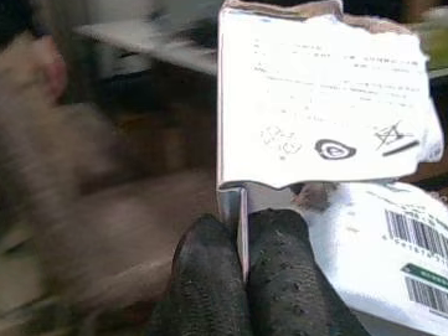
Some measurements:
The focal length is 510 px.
The camera sees point (417, 308) at a depth of 12.2 cm.
The distance between the lens and the torn box seen at (357, 214) is 13.4 cm.
Of point (280, 121) and point (167, 295), nearest the camera position is point (167, 295).
From the viewpoint of this photo, point (346, 221) is 13.2 cm away.
Point (336, 199) is at a depth of 13.4 cm.
